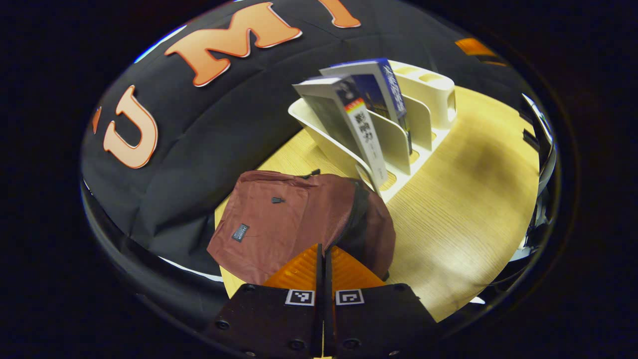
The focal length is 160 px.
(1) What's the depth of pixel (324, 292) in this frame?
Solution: 0.070 metres from the camera.
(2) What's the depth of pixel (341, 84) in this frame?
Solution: 0.149 metres from the camera.
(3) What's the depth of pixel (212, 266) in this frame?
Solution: 0.572 metres from the camera.
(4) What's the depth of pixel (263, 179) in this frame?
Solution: 0.385 metres from the camera.
